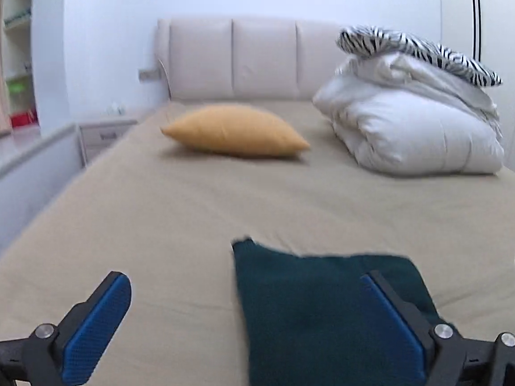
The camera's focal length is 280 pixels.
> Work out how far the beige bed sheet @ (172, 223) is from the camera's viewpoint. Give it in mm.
467 millimetres from the camera.
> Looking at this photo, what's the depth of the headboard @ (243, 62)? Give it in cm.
Approximately 160.2 centimetres.
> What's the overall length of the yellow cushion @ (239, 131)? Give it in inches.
My estimate is 14.5 inches.
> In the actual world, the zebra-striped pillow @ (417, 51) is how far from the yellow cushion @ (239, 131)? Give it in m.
Around 0.570 metres.
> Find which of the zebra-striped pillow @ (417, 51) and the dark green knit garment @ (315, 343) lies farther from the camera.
Looks like the zebra-striped pillow.
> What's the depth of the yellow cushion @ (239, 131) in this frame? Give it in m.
I'd estimate 0.718 metres.
